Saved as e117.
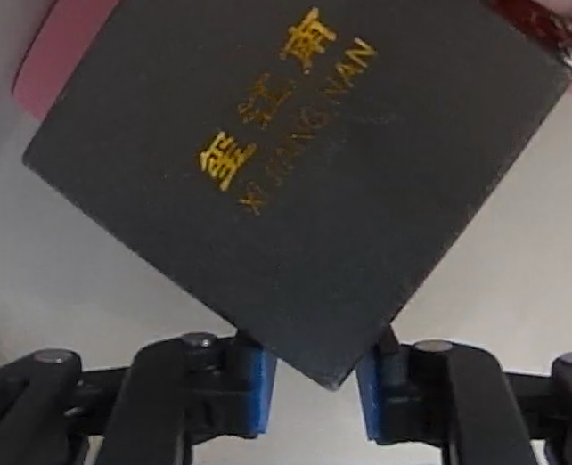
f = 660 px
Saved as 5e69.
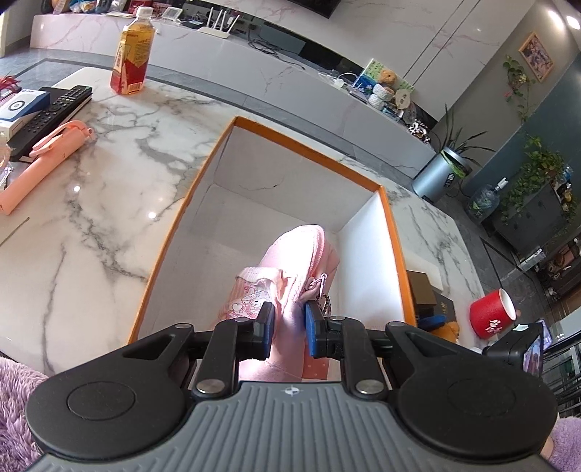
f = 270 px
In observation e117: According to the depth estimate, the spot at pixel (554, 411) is 8.7 centimeters from the camera.
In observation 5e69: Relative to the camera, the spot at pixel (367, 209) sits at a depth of 35.4 centimeters.
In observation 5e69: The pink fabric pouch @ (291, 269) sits 16.1 centimeters from the camera.
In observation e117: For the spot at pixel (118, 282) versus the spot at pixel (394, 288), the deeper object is the spot at pixel (118, 282).
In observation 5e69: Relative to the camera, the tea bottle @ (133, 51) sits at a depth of 33.0 centimeters.
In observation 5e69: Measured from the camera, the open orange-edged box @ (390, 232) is 29.1 centimeters away.
